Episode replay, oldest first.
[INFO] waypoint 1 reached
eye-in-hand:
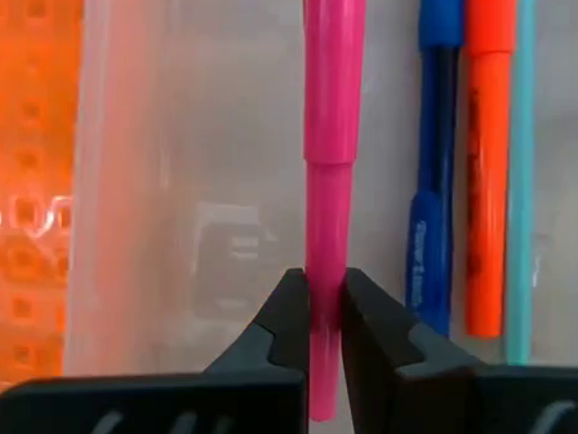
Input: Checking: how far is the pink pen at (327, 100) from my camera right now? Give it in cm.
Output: 8.1 cm
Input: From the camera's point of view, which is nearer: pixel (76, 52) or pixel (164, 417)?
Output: pixel (164, 417)
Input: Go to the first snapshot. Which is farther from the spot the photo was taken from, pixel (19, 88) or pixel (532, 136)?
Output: pixel (19, 88)
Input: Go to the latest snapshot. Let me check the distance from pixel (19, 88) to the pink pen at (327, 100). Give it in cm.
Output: 12.3 cm
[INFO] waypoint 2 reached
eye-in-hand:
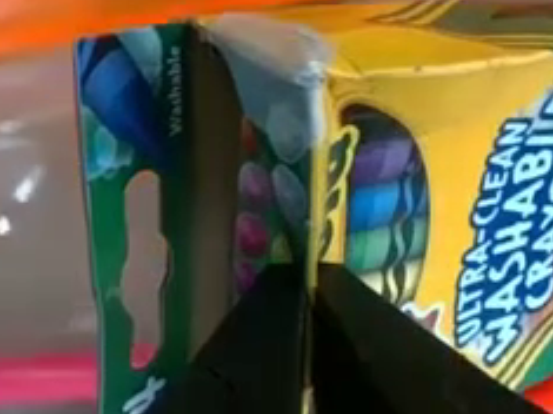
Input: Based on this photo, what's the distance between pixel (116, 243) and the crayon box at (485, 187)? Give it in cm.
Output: 5.9 cm
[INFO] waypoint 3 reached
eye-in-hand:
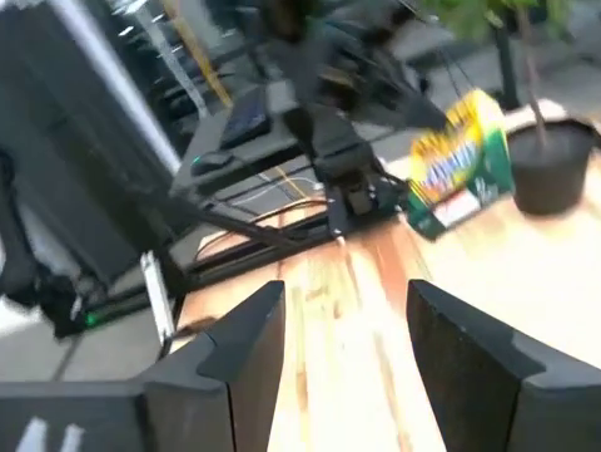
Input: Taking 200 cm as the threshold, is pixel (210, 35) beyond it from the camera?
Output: yes
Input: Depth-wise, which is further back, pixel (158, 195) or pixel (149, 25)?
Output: pixel (149, 25)
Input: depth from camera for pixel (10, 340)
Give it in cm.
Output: 278.6 cm
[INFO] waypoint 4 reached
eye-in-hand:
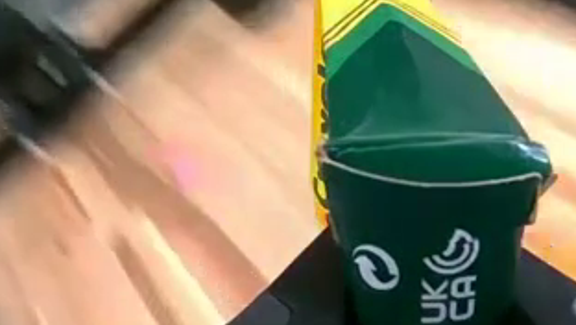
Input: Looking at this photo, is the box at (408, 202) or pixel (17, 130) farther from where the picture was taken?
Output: pixel (17, 130)
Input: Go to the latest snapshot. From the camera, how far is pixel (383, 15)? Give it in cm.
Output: 9.3 cm
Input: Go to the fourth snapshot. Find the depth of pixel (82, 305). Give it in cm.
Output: 54.8 cm
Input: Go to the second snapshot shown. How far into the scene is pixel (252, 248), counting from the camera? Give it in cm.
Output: 10.8 cm
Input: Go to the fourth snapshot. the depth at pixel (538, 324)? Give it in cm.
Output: 6.4 cm
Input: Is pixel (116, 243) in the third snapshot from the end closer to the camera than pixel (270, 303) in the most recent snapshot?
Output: no
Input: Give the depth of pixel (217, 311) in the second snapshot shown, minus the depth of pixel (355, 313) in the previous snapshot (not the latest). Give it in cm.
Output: -42.0 cm
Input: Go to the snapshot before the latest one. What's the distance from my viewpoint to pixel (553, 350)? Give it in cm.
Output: 6.6 cm
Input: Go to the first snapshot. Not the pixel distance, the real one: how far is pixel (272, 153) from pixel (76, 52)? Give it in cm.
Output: 7.7 cm
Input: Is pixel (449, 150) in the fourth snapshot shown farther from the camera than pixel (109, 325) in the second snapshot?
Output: no
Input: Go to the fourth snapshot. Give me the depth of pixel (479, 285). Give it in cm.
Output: 6.7 cm
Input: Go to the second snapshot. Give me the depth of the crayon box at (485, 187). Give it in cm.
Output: 11.9 cm
